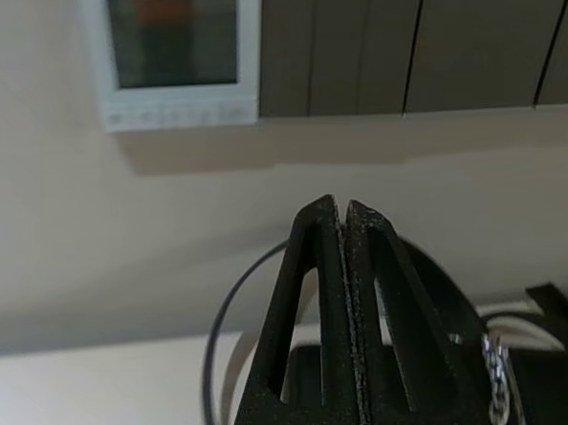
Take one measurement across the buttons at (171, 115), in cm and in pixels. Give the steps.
Real size ≈ 8.4 cm
Edges: (100, 120), (254, 111)
Size in the image = √((254 - 100)² + (120 - 111)²) = 154 px
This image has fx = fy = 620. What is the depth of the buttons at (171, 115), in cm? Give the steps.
Distance from the camera = focal length · real size / size in the image = 620 · 8.4 / 154 = 33.8 cm
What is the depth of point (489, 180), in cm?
44.2
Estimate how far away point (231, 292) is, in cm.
45.6
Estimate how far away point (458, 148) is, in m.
0.417
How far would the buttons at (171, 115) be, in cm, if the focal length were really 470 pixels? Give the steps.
Distance from the camera = focal length · real size / size in the image = 470 · 8.4 / 154 = 25.6 cm
